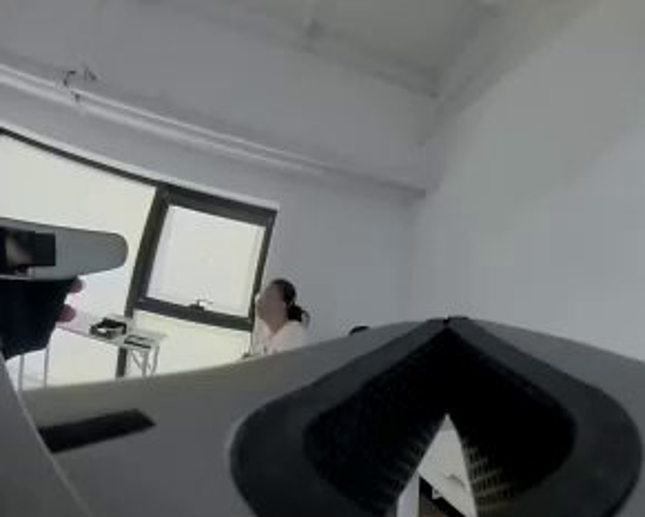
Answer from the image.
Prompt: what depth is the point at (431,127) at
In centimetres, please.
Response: 254.7

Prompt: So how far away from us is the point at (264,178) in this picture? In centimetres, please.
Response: 254.3

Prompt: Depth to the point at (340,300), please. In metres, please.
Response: 2.525

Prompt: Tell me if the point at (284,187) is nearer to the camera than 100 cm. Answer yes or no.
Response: No

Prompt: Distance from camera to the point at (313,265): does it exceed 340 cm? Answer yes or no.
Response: No

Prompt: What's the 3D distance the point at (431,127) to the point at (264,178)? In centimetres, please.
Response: 140.3

